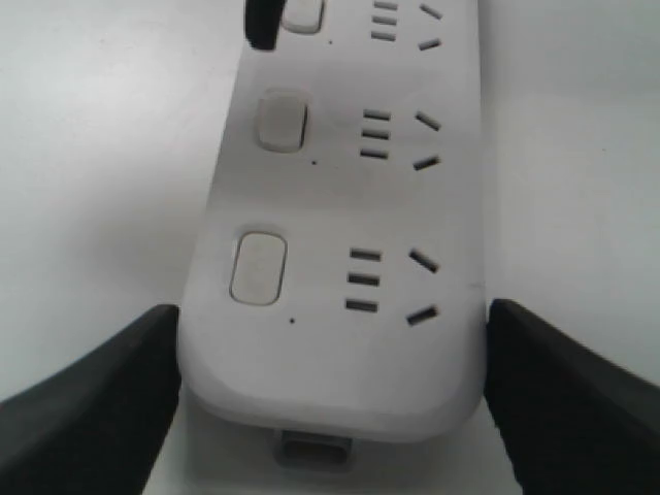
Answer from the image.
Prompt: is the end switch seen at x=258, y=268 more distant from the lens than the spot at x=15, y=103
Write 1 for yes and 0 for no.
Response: 0

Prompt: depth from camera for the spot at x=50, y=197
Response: I'd say 15.2 centimeters.

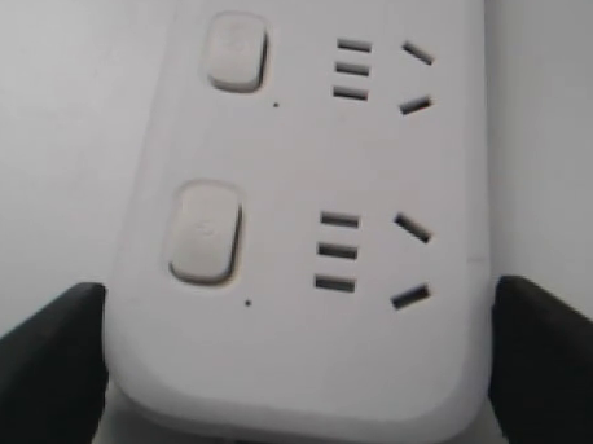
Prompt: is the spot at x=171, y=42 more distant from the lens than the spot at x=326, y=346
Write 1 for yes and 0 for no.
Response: 1

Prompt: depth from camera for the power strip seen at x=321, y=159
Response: I'd say 12.4 centimeters.

